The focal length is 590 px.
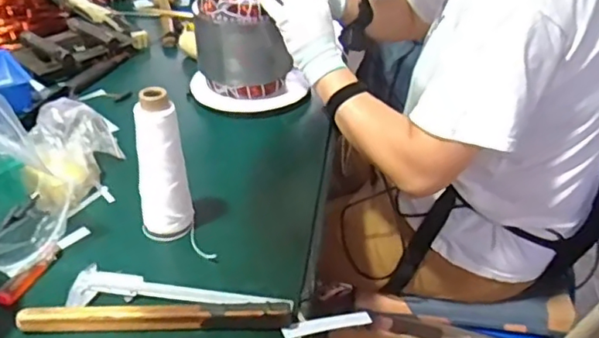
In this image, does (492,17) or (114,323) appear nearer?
(114,323)

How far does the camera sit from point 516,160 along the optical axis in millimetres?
857

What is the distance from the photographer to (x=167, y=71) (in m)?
1.162

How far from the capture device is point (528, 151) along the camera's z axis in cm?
84.0

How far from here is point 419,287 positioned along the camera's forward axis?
3.340 ft

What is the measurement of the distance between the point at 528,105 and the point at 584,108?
12.3 cm

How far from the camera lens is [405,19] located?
1.222m

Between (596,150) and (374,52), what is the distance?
1.094 meters

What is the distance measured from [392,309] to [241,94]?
1.491ft

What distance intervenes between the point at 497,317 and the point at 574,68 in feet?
1.477

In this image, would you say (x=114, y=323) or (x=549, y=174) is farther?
(x=549, y=174)

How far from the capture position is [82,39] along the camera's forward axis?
1.132 m

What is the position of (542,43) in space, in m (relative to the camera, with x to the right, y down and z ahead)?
(0.301, -0.154, 0.726)

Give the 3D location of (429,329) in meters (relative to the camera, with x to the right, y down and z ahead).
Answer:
(0.237, 0.292, 1.070)

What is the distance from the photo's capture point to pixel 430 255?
38.46 inches

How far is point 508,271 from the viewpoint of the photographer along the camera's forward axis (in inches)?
37.62

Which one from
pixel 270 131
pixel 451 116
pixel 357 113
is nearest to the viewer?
pixel 451 116

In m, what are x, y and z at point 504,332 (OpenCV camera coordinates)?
(0.354, 0.282, 1.013)

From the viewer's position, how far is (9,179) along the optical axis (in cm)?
69.4

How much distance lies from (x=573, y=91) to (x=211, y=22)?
1.749 feet

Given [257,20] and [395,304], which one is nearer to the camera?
[257,20]

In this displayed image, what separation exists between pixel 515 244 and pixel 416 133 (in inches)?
11.70

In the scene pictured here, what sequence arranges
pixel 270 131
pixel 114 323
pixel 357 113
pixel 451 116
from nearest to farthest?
pixel 114 323 < pixel 451 116 < pixel 357 113 < pixel 270 131
